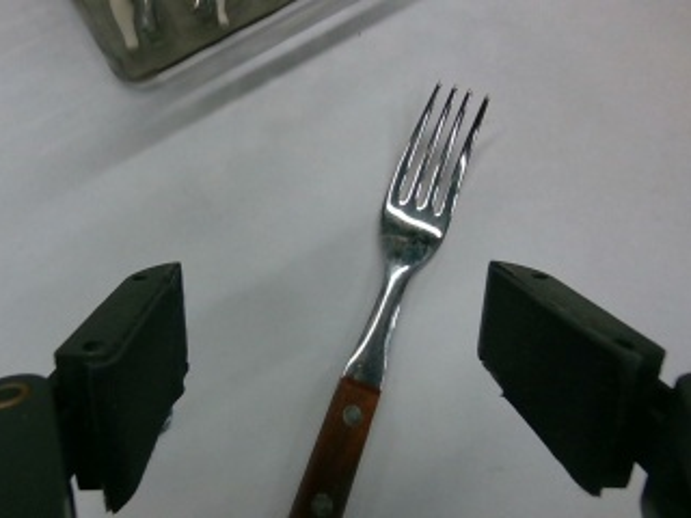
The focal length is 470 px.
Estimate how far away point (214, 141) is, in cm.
17.6
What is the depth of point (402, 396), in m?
0.15
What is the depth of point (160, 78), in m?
0.18
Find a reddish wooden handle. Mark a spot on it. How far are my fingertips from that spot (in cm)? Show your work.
Where the fingertips would meet: pixel (337, 290), depth ≈ 11.4 cm
Reddish wooden handle: pixel (322, 499), depth ≈ 13.8 cm
Forward = object depth − fingertip depth = 13.8 − 11.4 = 2.4 cm
Right of the fingertips ≈ -0.2 cm
Down from the fingertips ≈ 6.3 cm
Total distance = √(forward² + right² + down²) = √(2.4² + (-0.2)² + 6.3²) = 6.7 cm
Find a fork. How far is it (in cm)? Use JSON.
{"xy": [419, 203], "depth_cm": 16.8}
